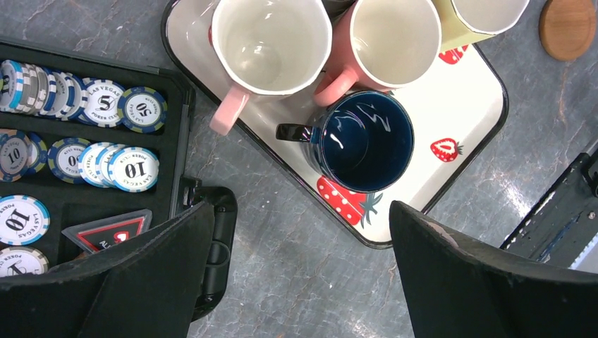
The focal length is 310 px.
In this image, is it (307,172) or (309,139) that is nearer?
(309,139)

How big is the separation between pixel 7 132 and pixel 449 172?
436 millimetres

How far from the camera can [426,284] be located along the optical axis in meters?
0.10

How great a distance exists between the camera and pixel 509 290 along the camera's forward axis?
0.06 m

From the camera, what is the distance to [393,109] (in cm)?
27.4

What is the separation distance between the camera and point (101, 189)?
0.841 feet

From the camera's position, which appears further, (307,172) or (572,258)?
(572,258)

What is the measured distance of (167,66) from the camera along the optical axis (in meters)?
0.30

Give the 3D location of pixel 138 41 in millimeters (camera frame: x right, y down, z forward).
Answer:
(-159, -124, 290)

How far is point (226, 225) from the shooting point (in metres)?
0.31

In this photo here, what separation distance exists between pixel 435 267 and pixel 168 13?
1.018ft

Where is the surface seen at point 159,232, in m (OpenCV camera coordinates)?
(-0.049, 0.021, 0.102)

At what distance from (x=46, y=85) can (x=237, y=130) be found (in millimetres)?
158

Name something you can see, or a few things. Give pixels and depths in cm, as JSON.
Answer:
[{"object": "strawberry-print tray", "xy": [487, 84], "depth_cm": 38.4}]

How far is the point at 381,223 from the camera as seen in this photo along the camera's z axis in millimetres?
373

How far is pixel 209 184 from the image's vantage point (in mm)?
322

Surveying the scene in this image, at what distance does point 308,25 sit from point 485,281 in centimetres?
20.8

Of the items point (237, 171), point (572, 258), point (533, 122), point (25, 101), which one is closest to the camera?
point (25, 101)
